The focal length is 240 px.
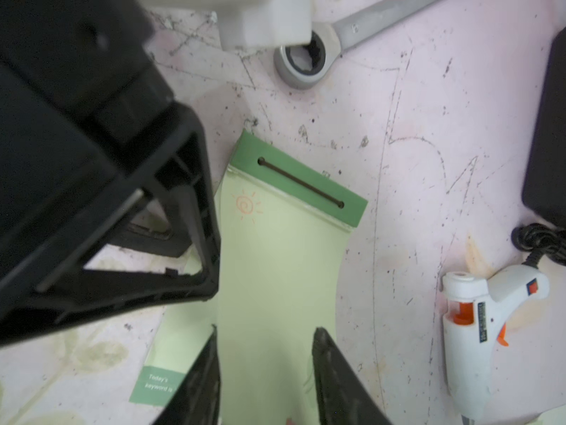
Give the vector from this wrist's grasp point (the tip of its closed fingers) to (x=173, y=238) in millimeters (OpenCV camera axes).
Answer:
(-54, -36, 31)

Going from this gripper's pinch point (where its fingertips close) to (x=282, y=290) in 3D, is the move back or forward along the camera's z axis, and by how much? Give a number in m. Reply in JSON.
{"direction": "forward", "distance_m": 0.060}

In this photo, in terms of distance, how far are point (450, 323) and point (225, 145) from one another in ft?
0.706

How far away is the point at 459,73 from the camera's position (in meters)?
0.217

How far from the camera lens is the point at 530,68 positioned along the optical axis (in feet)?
0.837

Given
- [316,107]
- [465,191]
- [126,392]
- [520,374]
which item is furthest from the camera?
[520,374]

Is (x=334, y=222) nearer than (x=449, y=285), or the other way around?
(x=334, y=222)

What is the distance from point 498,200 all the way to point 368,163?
0.498 ft

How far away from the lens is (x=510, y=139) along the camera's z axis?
24.5cm

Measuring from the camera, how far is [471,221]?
227 millimetres

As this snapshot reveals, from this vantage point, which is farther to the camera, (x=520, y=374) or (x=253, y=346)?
(x=520, y=374)

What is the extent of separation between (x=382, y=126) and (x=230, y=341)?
178mm

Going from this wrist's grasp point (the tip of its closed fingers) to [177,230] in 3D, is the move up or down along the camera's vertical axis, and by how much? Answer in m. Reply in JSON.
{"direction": "up", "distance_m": 0.040}

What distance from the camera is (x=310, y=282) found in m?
0.164

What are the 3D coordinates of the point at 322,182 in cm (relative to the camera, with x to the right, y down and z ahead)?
(2.5, -1.8, 15.7)

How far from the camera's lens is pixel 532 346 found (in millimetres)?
262

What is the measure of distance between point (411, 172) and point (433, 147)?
3.1cm

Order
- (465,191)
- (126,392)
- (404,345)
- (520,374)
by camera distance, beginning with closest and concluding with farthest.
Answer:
(126,392) < (404,345) < (465,191) < (520,374)

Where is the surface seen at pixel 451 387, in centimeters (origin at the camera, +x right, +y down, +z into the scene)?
(13.7, 13.3, 20.8)

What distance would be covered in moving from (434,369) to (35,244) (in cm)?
26.9

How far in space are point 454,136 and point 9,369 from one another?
0.328 meters

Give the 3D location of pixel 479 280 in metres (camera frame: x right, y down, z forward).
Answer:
(0.153, 0.049, 0.199)

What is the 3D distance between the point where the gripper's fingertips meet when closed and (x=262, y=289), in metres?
0.055

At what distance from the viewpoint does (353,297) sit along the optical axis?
0.593 ft

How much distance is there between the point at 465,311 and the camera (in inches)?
7.97

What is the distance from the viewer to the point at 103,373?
0.399ft

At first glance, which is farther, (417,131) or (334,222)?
(417,131)
